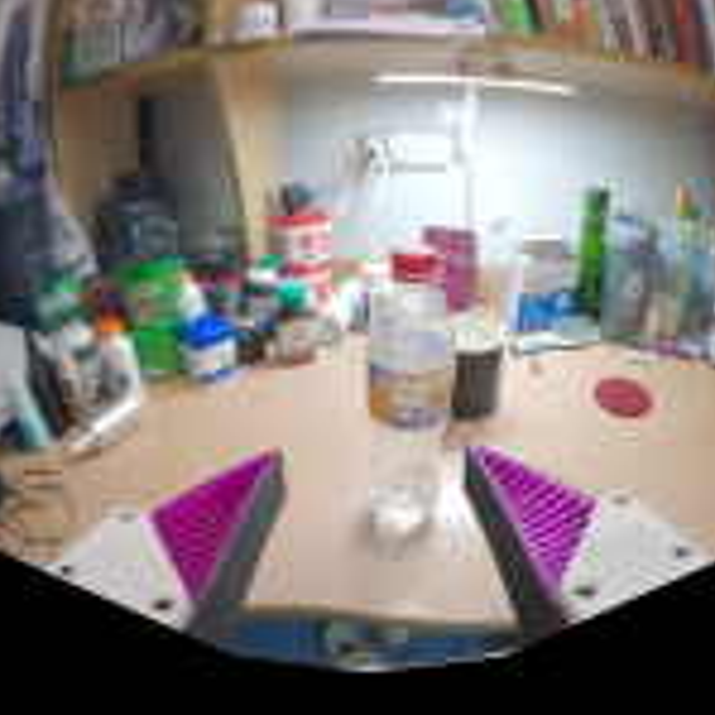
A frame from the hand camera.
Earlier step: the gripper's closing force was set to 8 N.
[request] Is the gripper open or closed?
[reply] Open
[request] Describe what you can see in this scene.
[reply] A gripper with two fingers reaches over a light wooden desk, with a clear plastic bottle standing between them. Behind the bottle are a dark cup and many jars, bottles and containers. A shelf holding books runs above the desk, and a power outlet is on the wall.
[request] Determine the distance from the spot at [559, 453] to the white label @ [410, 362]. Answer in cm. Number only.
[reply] 27.7
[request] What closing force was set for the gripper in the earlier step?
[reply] The closing force was set to 8 N.
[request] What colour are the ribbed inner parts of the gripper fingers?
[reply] Purple or magenta
